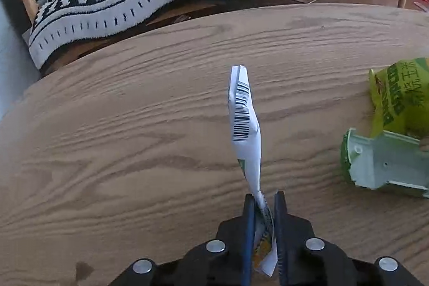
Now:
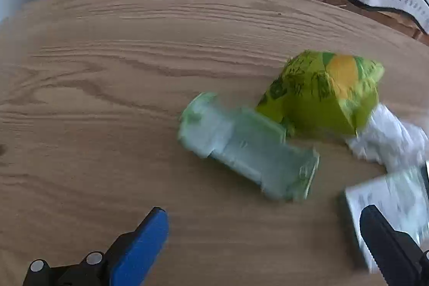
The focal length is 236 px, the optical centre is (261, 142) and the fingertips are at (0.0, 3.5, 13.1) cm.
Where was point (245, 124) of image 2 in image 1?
[382, 146]
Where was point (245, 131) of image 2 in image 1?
[383, 153]
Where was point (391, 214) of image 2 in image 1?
out of view
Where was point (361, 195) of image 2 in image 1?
out of view
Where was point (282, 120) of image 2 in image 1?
[405, 131]
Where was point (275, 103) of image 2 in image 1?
[400, 118]
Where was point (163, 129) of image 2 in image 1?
[296, 180]
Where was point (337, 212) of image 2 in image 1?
out of view
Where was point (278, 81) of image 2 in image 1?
[397, 98]
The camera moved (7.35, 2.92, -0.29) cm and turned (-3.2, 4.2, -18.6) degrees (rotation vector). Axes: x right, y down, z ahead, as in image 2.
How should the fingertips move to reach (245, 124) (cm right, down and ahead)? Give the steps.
Same point in image 1: (382, 146)
Lens distortion: too large to triangulate
Estimated depth ≈ 13.7 cm
Right of the camera = (x - centre x) × depth / focal length = (245 - 261) × 13.7 / 236 = -0.9 cm
Down from the camera = (y - centre y) × depth / focal length = (124 - 142) × 13.7 / 236 = -1.0 cm
Offset = (right, down, depth) - fingertips = (-0.9, -1.0, 13.7) - (0.0, 3.5, 13.1) = (-0.9, -4.5, 0.6) cm
Would closing now pinch that exact spot? no
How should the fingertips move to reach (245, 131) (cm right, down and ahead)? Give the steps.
Same point in image 1: (383, 153)
Lens distortion: too large to triangulate
Estimated depth ≈ 13.6 cm
Right of the camera = (x - centre x) × depth / focal length = (245 - 261) × 13.6 / 236 = -0.9 cm
Down from the camera = (y - centre y) × depth / focal length = (131 - 142) × 13.6 / 236 = -0.6 cm
Offset = (right, down, depth) - fingertips = (-0.9, -0.6, 13.6) - (0.0, 3.5, 13.1) = (-0.9, -4.1, 0.5) cm
Would closing now pinch that exact spot? no
